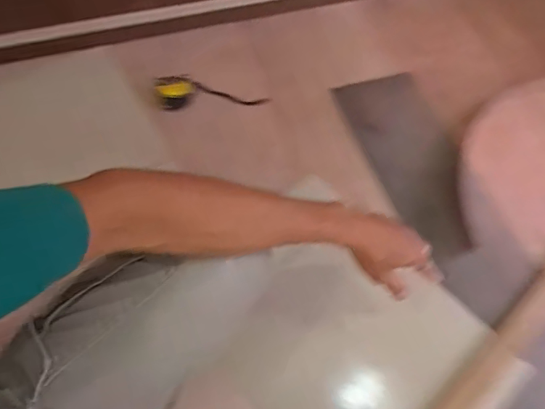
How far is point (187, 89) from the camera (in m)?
0.964
